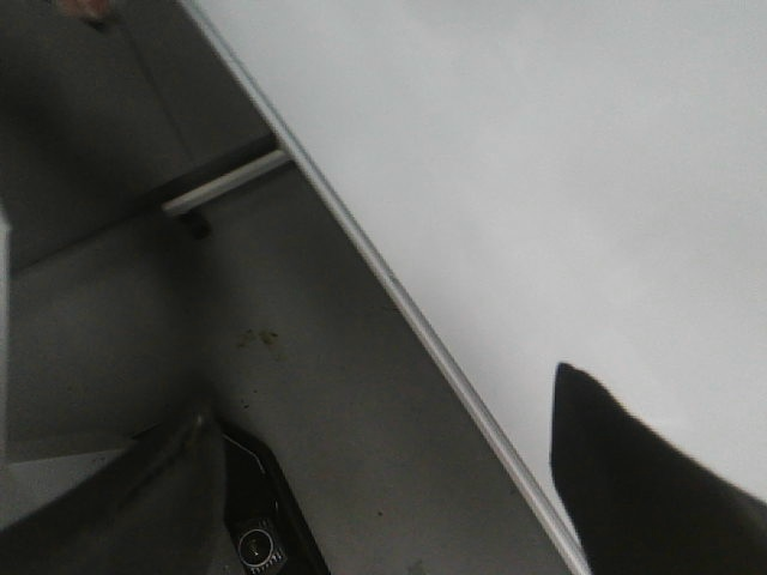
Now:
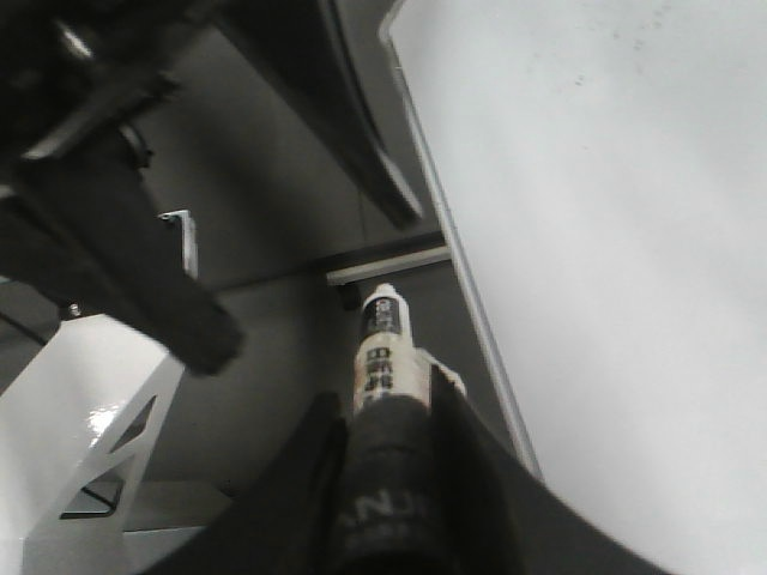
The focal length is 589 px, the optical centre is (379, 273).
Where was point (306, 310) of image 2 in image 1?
[156, 249]
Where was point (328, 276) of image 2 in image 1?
[165, 207]
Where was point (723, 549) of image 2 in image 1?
[529, 255]
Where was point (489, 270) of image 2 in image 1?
[298, 106]
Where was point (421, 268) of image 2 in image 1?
[263, 178]
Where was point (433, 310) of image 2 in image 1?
[286, 216]
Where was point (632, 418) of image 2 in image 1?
[441, 183]
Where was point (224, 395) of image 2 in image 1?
[92, 355]
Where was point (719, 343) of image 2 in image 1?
[489, 84]
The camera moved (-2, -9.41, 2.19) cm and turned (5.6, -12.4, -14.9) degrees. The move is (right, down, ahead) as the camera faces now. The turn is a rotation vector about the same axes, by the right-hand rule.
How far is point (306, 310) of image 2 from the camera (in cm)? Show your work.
Same point in image 1: (156, 249)
Lens distortion: small
With the camera's turn undone = (156, 249) rotated by (-5.6, 12.4, 14.9) degrees = (297, 269)
Shift in y = 269 - 310 = -41 px
Pixels from centre = 269 - 273 = -4 px
Depth = (focal length · move down - pixels from centre · move ahead) / shift = (589 · (-9.41) - (-4) · 2.19) / (-41) = (-5542.49 - (-8.76)) / (-41) = -5533.73 / (-41) = 135.0 cm
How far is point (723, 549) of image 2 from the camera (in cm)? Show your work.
Same point in image 1: (529, 255)
Lens distortion: small
With the camera's turn undone = (529, 255) rotated by (-5.6, 12.4, 14.9) degrees = (667, 373)
Shift in y = 373 - 549 = -176 px
Pixels from centre = 373 - 273 = 100 px
Depth = (focal length · move down - pixels from centre · move ahead) / shift = (589 · (-9.41) - 100 · 2.19) / (-176) = (-5542.49 - 219) / (-176) = -5761.49 / (-176) = 32.7 cm
